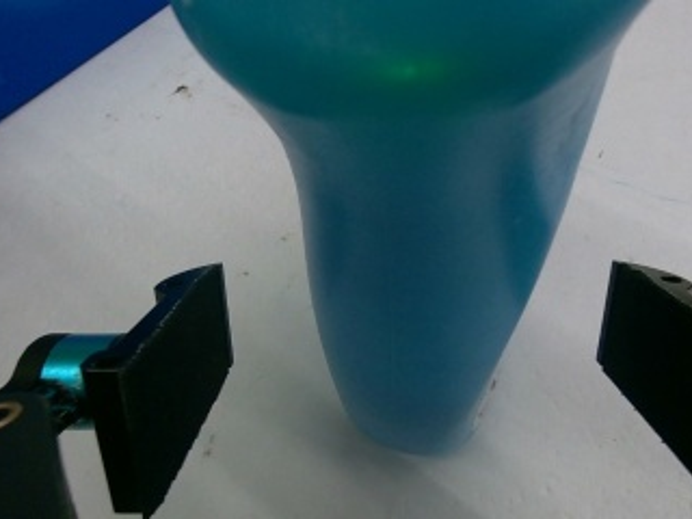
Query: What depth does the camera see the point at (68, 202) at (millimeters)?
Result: 236 millimeters, roughly.
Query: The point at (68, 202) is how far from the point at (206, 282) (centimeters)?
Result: It comes to 18.0 centimeters.
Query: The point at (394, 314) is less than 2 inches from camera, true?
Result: No.
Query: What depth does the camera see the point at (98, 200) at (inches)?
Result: It's roughly 9.2 inches from the lens.
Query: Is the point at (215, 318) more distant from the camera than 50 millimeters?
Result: Yes.
